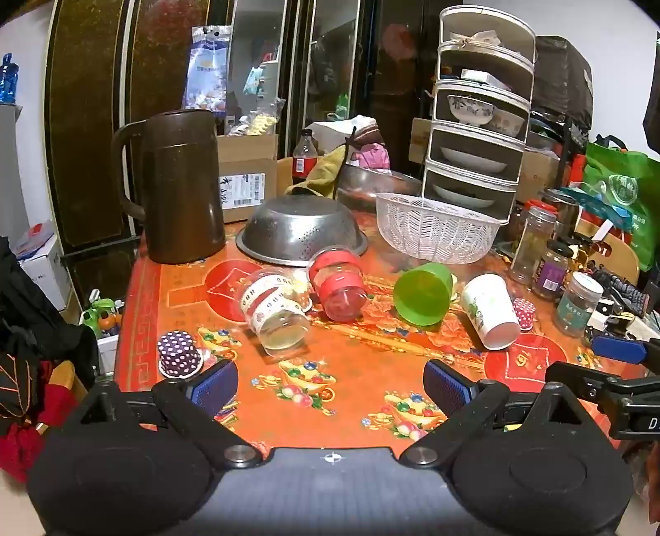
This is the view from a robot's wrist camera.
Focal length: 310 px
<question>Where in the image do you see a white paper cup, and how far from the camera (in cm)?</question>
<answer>(491, 310), 33.3 centimetres</answer>
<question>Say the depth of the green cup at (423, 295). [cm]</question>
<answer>Approx. 36.8 centimetres</answer>
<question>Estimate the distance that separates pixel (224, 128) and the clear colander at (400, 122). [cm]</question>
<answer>I can't spot any clear colander.</answer>
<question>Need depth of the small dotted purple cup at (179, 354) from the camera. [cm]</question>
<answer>Approx. 26.9 centimetres</answer>
